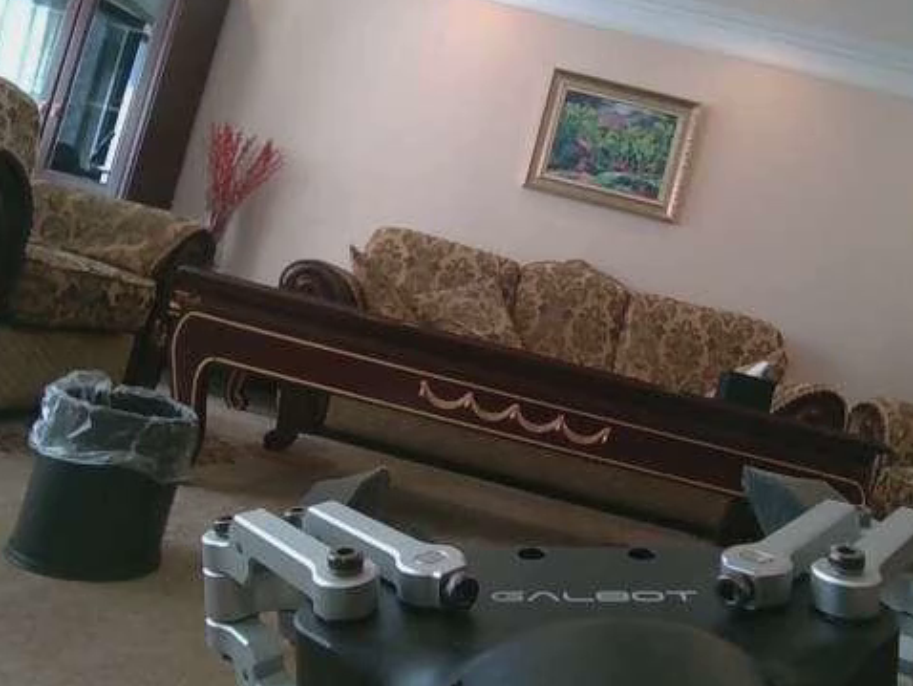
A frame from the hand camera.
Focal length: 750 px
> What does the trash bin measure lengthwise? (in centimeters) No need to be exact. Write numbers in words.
Thirty-three centimetres
